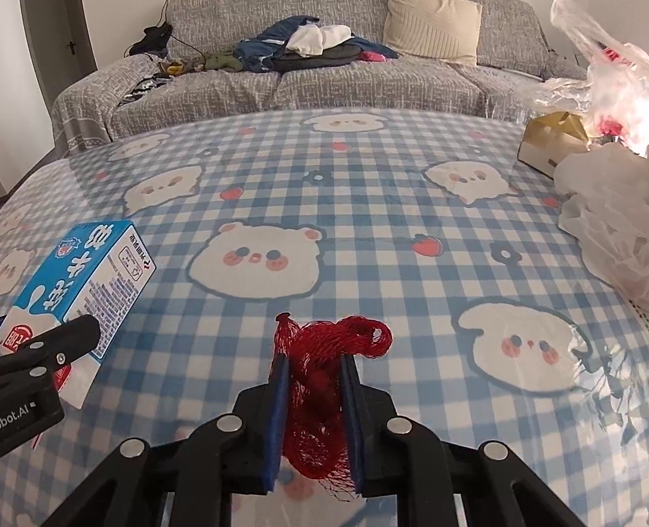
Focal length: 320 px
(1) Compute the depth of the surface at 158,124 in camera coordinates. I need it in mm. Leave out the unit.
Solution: 908
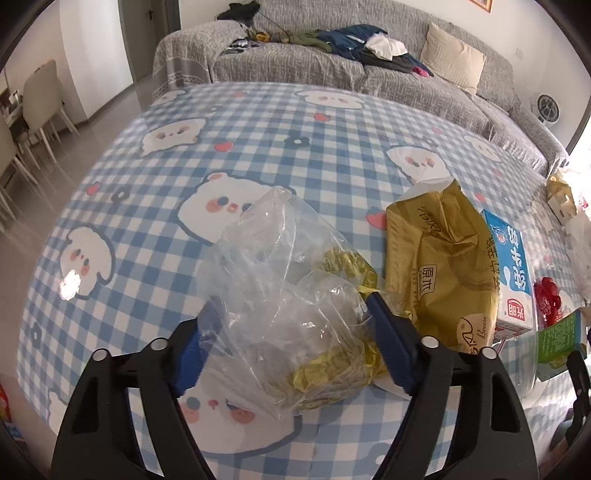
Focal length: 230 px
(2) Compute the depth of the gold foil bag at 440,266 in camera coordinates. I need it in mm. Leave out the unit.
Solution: 130
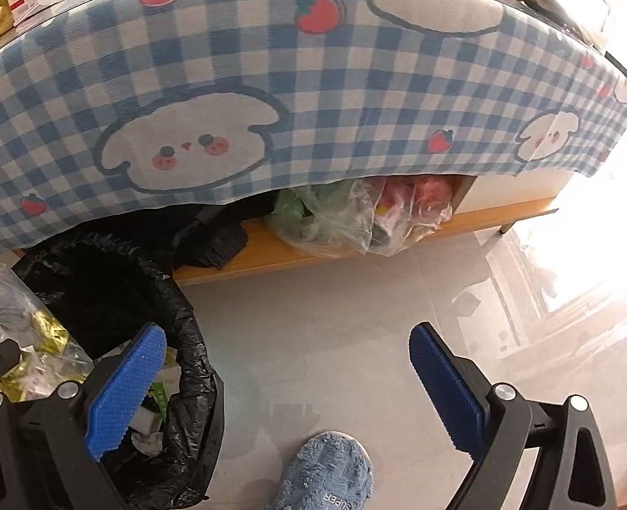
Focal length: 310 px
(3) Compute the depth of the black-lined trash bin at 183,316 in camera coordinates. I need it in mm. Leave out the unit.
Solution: 216
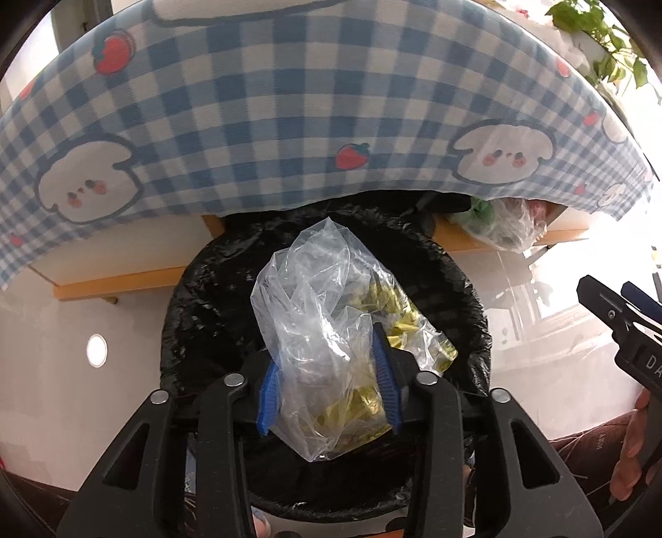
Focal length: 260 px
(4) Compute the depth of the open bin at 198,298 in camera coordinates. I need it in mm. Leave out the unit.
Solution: 196
